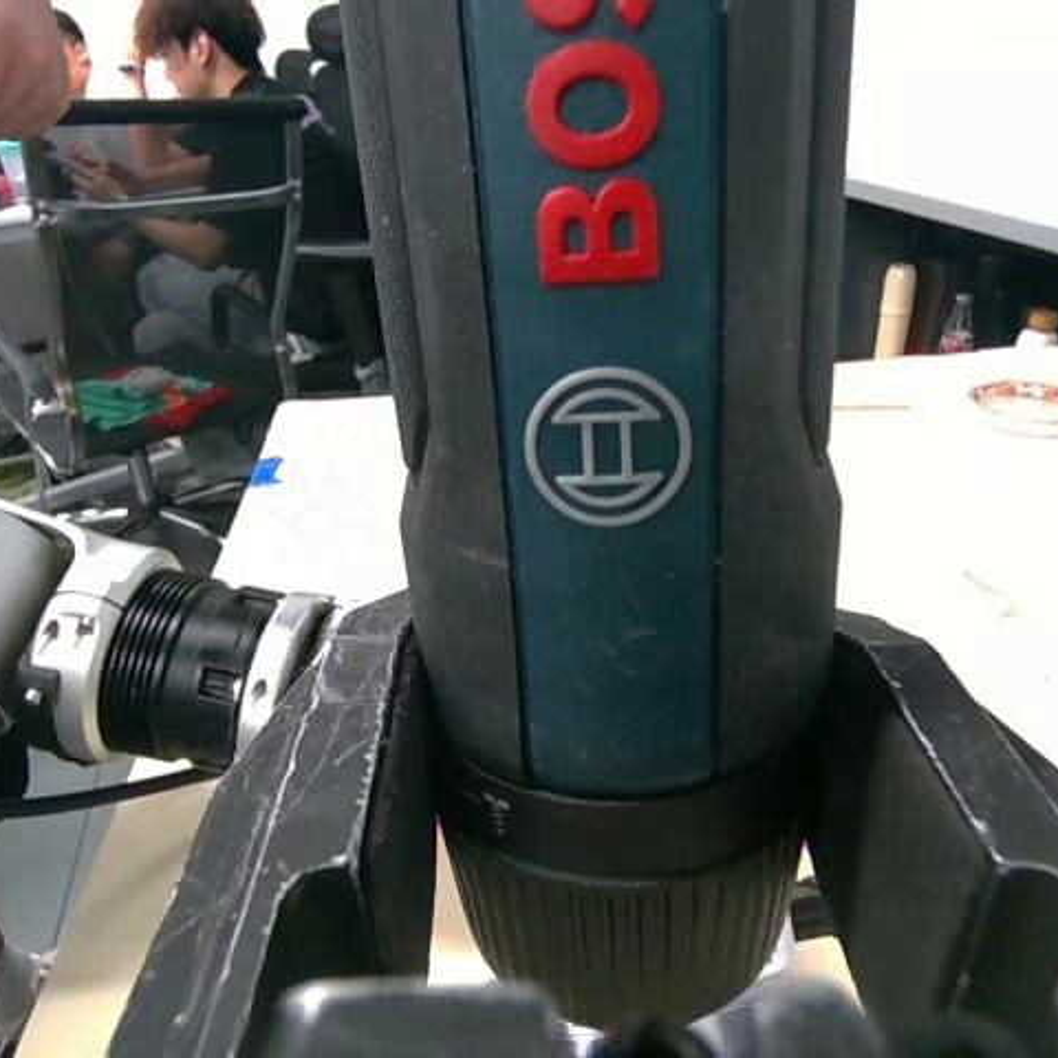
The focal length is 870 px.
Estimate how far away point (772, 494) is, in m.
0.065
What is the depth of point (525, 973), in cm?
8.3
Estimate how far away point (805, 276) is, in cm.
6.4
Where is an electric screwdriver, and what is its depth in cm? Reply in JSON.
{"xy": [607, 177], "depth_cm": 5.8}
